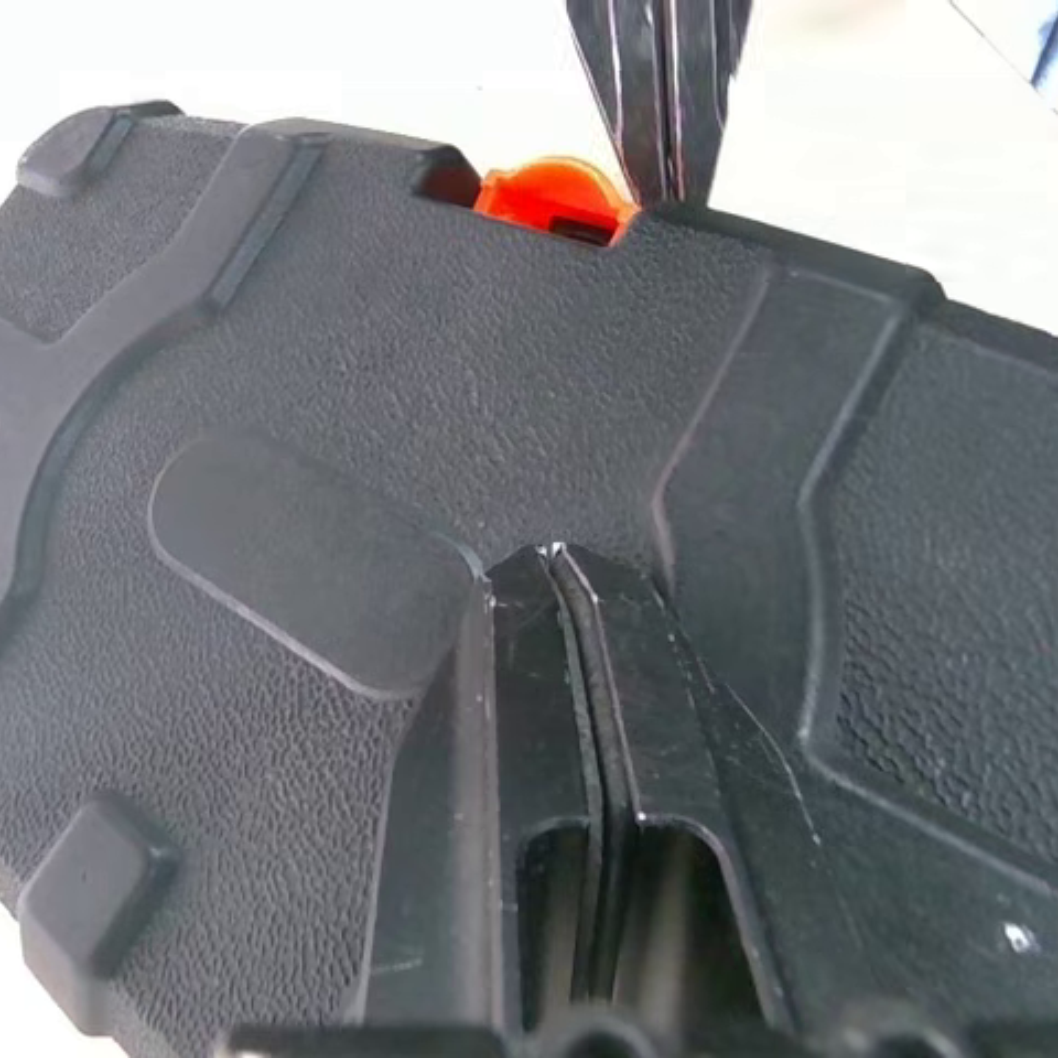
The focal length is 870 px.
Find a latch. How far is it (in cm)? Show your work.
Pixel: (549, 192)
Edge pixels: (548, 233), (567, 158)
Size in the image = √((567 - 548)² + (233 - 158)²) = 77 px
Real size ≈ 1.1 cm
Depth = focal length · real size / size in the image = 870 · 1.1 / 77 = 12.4 cm
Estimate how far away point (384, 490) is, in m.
0.122
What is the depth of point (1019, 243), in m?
0.149
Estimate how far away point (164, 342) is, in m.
0.151
